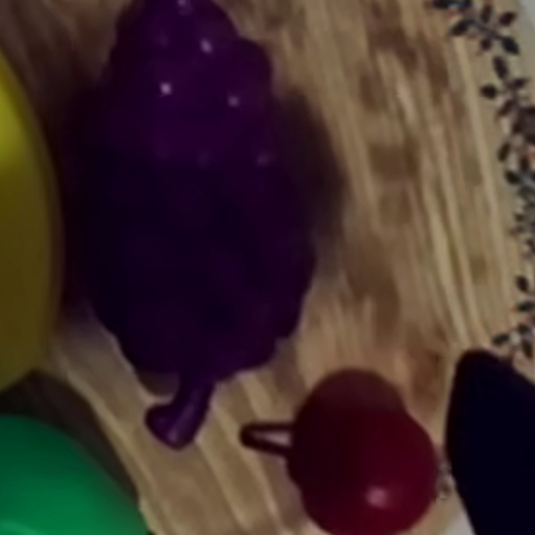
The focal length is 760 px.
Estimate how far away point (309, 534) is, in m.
0.26
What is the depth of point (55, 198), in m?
0.19
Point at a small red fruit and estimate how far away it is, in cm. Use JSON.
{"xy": [363, 454], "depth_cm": 22.1}
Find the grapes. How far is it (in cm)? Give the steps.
Location: (198, 185)
Opposite edges: (127, 9), (234, 372)
Size in the image = sqrt((234 - 127)**2 + (372 - 9)**2) = 378 px
Actual size ~ 10.1 cm
Distance = focal length * actual size / size in the image = 760 * 10.1 / 378 = 20.3 cm
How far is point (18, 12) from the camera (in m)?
0.20
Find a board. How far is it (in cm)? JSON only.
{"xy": [429, 138], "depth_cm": 25.3}
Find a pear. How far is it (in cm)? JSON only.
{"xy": [43, 514], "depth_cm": 17.2}
